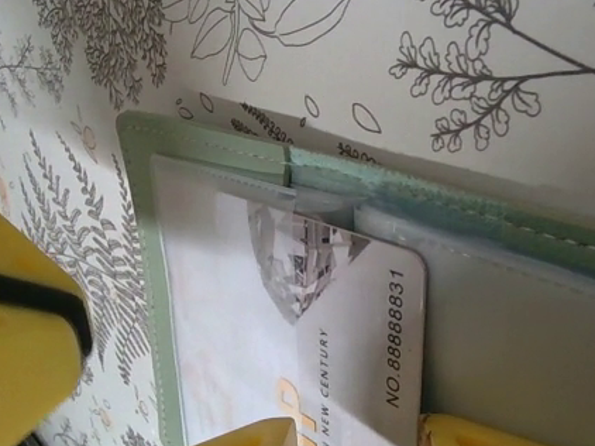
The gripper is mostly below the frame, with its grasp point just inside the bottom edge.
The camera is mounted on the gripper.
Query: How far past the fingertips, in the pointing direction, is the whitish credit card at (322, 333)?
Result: 1.4 centimetres.
